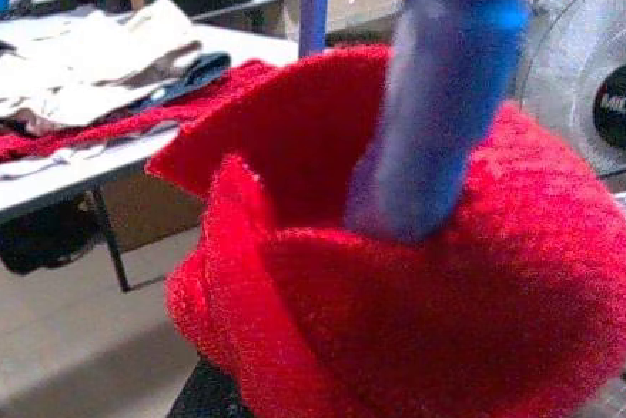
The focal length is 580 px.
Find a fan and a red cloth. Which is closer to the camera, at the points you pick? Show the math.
Fan: at (608, 67), depth ≈ 62.5 cm
Red cloth: at (395, 367), depth ≈ 5.4 cm
Depths: 5.4 < 62.5
Answer: red cloth
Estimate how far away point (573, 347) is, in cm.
5.1
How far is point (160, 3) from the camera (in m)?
0.900
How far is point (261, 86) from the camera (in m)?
0.061
